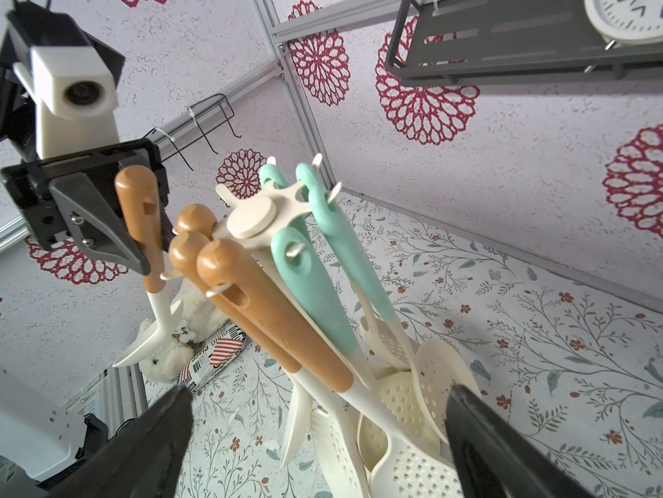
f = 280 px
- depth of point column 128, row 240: 17.6 cm.
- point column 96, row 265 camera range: 62.1 cm.
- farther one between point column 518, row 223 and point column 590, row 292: Point column 518, row 223.
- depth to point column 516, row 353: 43.8 cm.
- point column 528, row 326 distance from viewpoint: 45.7 cm.
